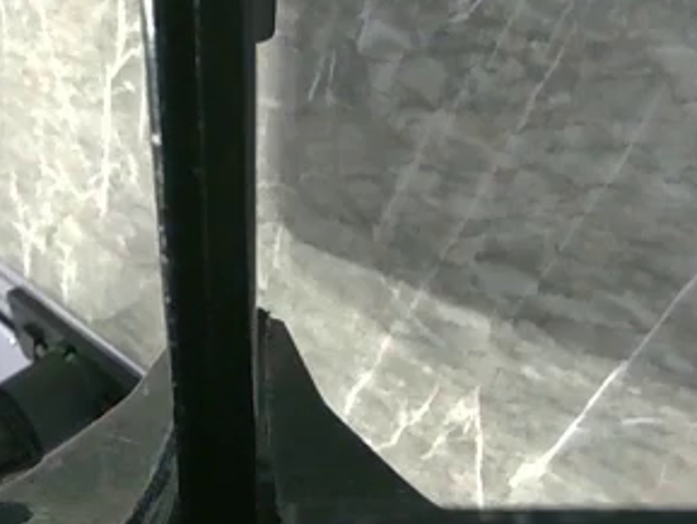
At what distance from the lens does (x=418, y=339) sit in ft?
1.343

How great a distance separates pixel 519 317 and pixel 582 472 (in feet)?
0.222

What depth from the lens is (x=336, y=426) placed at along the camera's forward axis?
3.79 inches

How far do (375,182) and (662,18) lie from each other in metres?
0.142

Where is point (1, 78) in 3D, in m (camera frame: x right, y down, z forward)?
(-0.221, -0.116, 0.580)

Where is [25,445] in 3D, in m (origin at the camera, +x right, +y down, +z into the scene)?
(-0.216, 0.122, 0.622)

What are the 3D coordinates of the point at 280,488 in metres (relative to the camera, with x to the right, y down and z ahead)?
(-0.006, 0.019, 0.081)

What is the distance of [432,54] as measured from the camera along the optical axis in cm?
33.0

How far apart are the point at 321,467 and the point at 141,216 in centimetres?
46.5

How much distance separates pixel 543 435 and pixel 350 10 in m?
0.181

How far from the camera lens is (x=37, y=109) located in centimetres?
56.4

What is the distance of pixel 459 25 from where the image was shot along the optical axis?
0.317 m

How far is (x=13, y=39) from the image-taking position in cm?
54.5

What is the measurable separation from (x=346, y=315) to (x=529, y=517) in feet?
1.327

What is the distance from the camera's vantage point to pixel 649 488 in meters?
0.356

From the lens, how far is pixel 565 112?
304 millimetres

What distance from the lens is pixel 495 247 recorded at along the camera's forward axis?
35.3 centimetres
